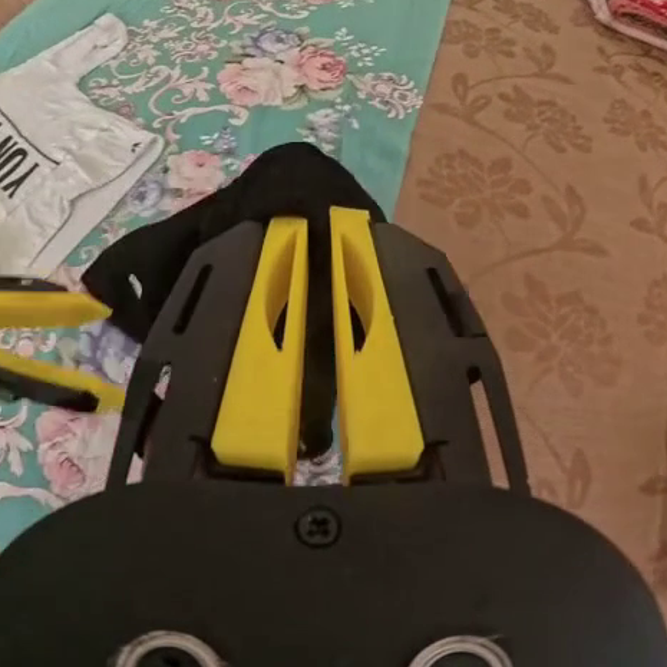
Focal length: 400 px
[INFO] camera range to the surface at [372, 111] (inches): 24.7
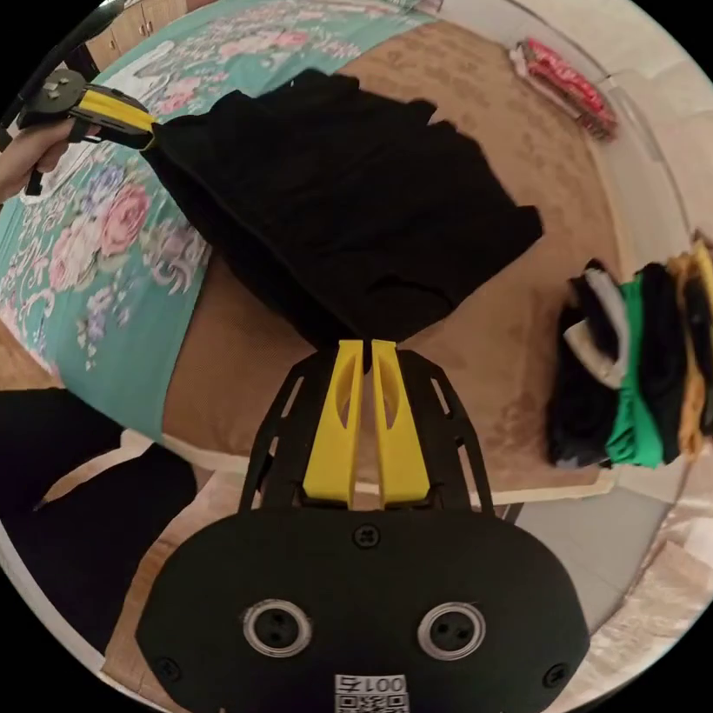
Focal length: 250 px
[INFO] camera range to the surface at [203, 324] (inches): 10.1
